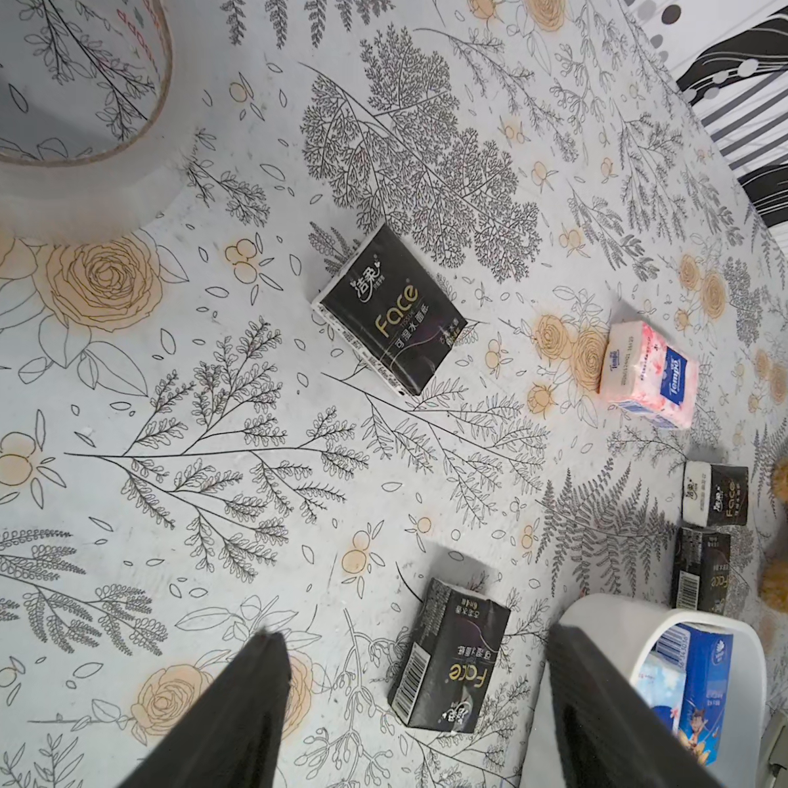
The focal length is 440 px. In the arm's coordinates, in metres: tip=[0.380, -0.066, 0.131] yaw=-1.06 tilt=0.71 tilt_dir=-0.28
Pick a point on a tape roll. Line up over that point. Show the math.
Tape roll: pixel (27, 100)
Going straight down, the gripper lands at: (267, 520)
Error right in the image ≈ -0.083 m
Error up in the image ≈ 0.150 m
Image right, in the arm's axes = (cos(yaw), sin(yaw)) = (cos(-1.06), sin(-1.06)) = (0.489, -0.872)
Image up, in the arm's axes = (-sin(yaw), cos(yaw)) = (0.872, 0.489)
Move = error right × image right + error up × image up = -0.083 × (0.489, -0.872) + 0.150 × (0.872, 0.489) = (0.090, 0.146) m
Target = tip + move = (0.380, -0.066) + (0.090, 0.146) = (0.470, 0.080) m
Distance to move = √(0.090² + 0.146²) = 0.172 m
Lined up before the move (within 0.02 m)? 0.172 ≥ 0.02, so no
